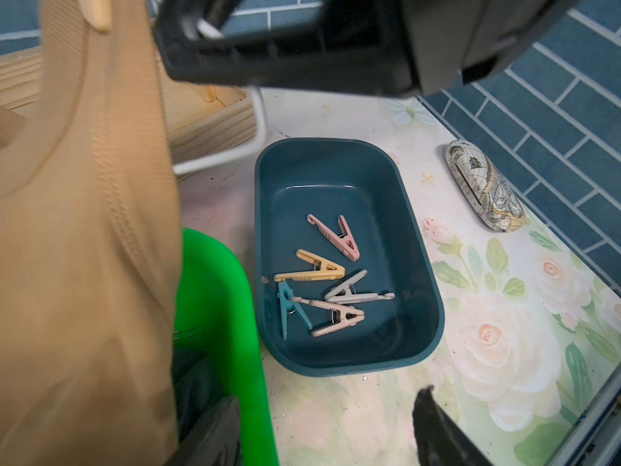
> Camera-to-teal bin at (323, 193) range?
35.2 centimeters
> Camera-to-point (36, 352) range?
10.8 centimeters
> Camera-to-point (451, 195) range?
38.9 centimeters
